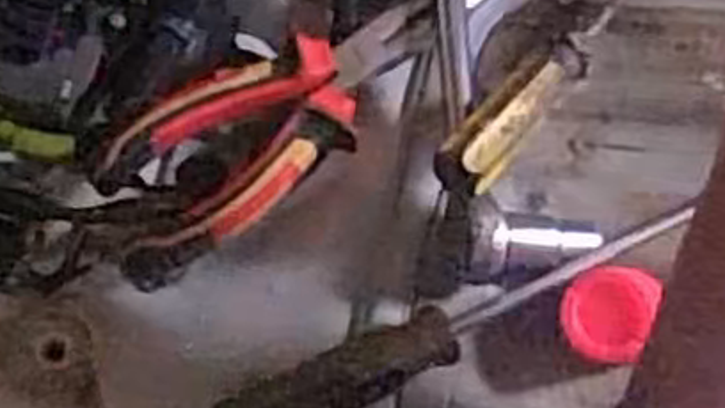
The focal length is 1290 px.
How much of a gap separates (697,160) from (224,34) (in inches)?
7.69

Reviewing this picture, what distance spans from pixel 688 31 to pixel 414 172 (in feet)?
0.418

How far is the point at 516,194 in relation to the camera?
1.674ft

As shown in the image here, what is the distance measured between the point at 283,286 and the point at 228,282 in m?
0.022

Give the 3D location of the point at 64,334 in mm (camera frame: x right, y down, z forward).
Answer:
(-112, 49, 483)

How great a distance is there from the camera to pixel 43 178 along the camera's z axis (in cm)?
51.5

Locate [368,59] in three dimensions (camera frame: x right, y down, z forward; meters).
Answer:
(0.002, -0.057, 0.510)

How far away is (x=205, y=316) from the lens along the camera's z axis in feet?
1.634

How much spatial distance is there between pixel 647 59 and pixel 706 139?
0.141 ft

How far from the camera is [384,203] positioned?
1.664 ft

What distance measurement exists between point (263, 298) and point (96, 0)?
14.5 centimetres

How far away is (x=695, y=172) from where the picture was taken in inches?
19.99

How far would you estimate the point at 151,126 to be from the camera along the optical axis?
0.495m

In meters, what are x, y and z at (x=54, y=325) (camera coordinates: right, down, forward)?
(-0.116, 0.046, 0.485)

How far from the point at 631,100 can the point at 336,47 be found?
0.122 metres

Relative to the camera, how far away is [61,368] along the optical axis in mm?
476

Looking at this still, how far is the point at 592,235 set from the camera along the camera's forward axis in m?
0.479

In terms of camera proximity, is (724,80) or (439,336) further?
(724,80)

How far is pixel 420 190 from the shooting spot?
503 millimetres
